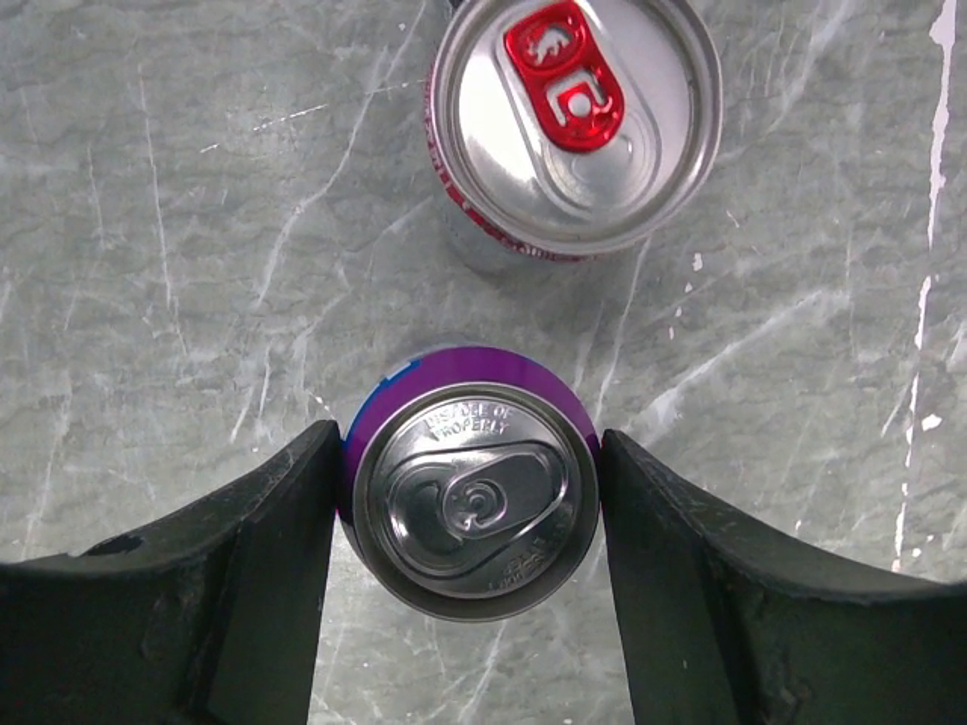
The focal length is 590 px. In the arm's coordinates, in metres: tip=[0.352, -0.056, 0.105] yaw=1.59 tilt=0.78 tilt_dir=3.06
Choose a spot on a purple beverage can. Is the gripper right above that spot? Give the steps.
Purple beverage can: at (469, 499)
Where the gripper would land: (486, 440)
Offset right in the image ≈ -0.005 m
Offset up in the image ≈ -0.006 m
Image right, in the arm's axes = (cos(yaw), sin(yaw)) = (cos(1.59), sin(1.59)) = (-0.019, 1.000)
Image up, in the arm's axes = (-sin(yaw), cos(yaw)) = (-1.000, -0.019)
Move = offset right · image right + offset up · image up = -0.005 · (-0.019, 1.000) + (-0.006) · (-1.000, -0.019) = (0.006, -0.005) m
Target = tip + move = (0.352, -0.056) + (0.006, -0.005) = (0.358, -0.061) m
Length of the move = √(0.006² + (-0.005)²) = 0.008 m
Lined up (within 0.02 m)? 0.008 < 0.02, so yes
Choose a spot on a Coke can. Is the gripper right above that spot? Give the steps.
Coke can: at (571, 120)
Where the gripper would land: (486, 440)
Offset right in the image ≈ 0.012 m
Offset up in the image ≈ 0.065 m
Image right, in the arm's axes = (cos(yaw), sin(yaw)) = (cos(1.59), sin(1.59)) = (-0.019, 1.000)
Image up, in the arm's axes = (-sin(yaw), cos(yaw)) = (-1.000, -0.019)
Move = offset right · image right + offset up · image up = 0.012 · (-0.019, 1.000) + 0.065 · (-1.000, -0.019) = (-0.065, 0.011) m
Target = tip + move = (0.352, -0.056) + (-0.065, 0.011) = (0.287, -0.045) m
Length of the move = √((-0.065)² + 0.011²) = 0.066 m
Lined up (within 0.02 m)? 0.066 ≥ 0.02, so no
